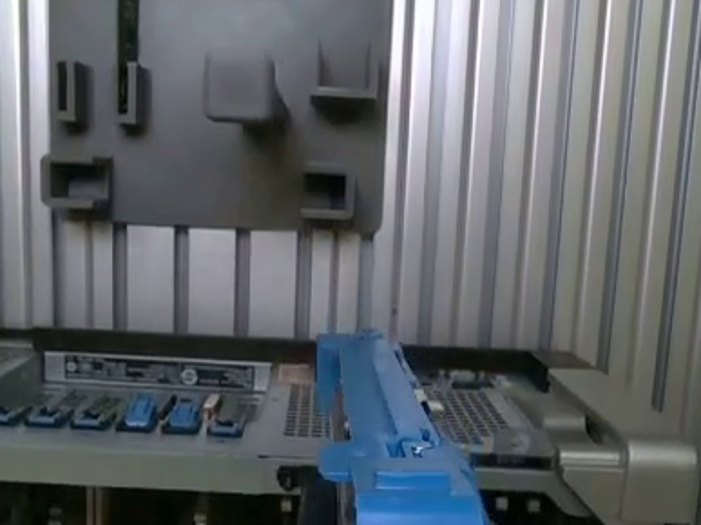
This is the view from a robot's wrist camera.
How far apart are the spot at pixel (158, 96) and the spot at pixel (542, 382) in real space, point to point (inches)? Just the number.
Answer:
11.4
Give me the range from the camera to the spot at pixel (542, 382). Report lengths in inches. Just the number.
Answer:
16.5
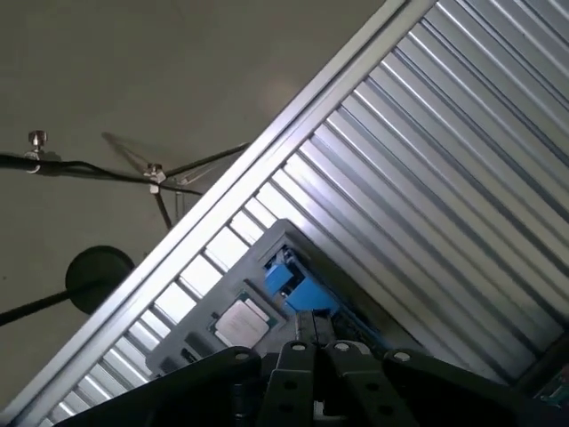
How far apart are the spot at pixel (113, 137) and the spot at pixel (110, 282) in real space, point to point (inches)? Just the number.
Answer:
19.5
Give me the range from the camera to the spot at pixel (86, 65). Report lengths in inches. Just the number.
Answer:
47.4
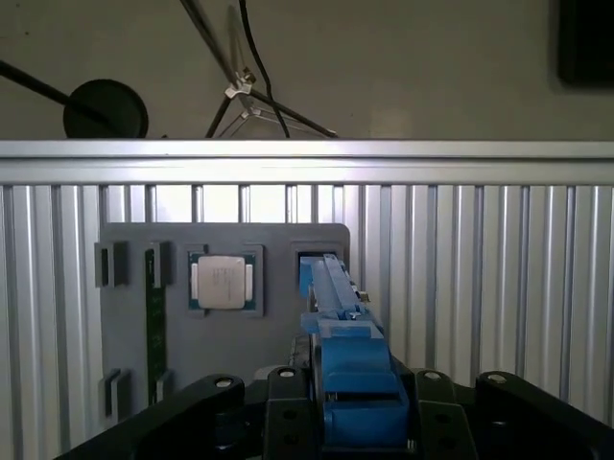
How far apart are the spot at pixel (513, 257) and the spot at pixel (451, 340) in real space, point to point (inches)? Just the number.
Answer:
3.6
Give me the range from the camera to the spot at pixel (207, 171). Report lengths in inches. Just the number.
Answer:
12.7
